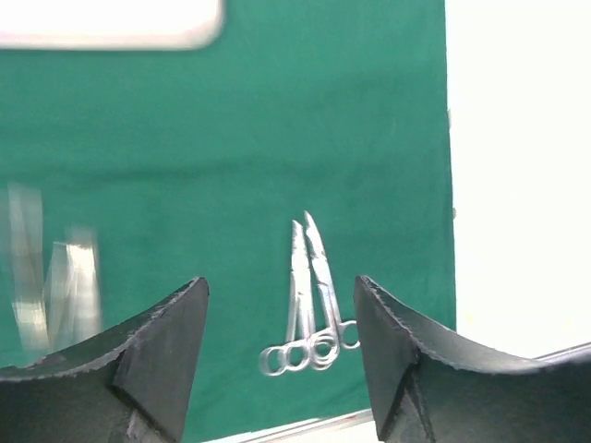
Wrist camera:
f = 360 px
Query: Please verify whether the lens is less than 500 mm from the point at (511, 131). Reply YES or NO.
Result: YES
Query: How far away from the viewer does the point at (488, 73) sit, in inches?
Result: 14.0 in
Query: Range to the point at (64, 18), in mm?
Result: 277 mm
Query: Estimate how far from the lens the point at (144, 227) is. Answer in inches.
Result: 11.9 in
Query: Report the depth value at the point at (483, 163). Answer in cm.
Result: 36.3 cm
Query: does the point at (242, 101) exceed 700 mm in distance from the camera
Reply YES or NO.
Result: NO
